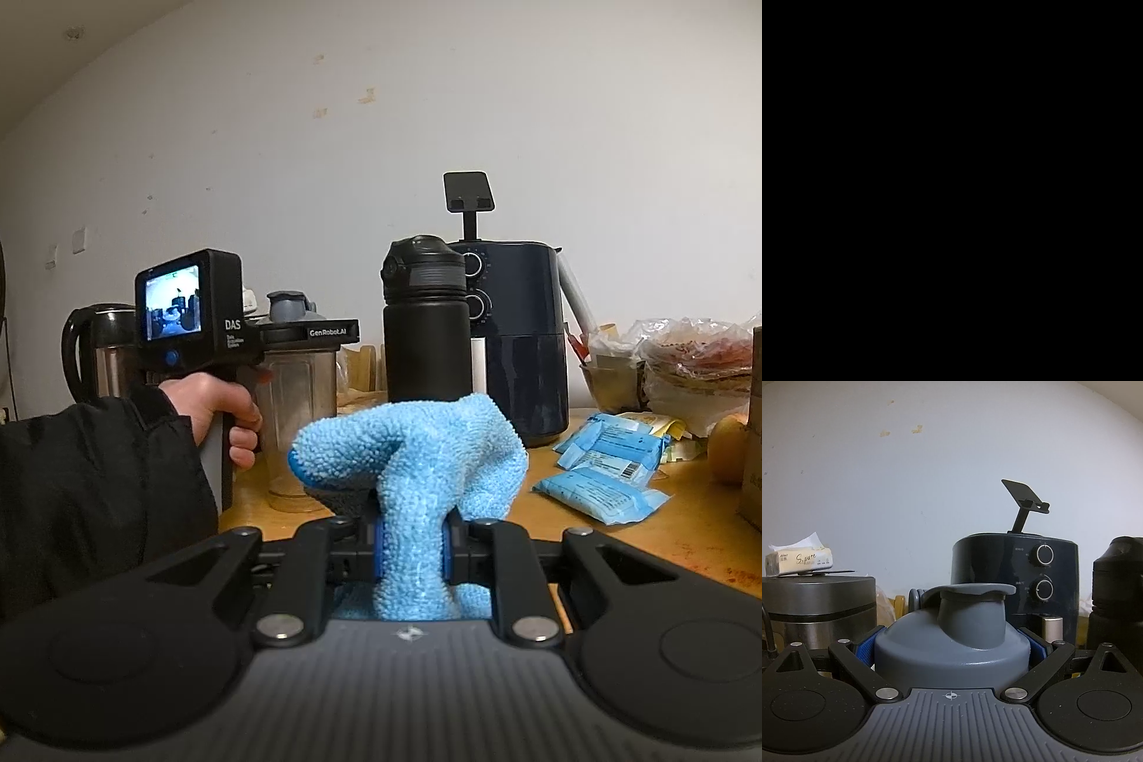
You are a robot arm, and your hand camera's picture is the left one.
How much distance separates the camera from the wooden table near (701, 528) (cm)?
The camera is 27.7 centimeters from the wooden table near (701, 528).
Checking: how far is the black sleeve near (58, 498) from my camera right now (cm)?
Its depth is about 17.6 centimeters.
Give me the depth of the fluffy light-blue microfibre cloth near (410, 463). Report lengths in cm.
Depth: 11.0 centimeters.
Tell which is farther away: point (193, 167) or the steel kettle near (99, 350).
It would be point (193, 167).
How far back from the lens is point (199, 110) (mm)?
I'd estimate 1166 millimeters.
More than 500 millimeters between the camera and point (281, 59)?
Yes.
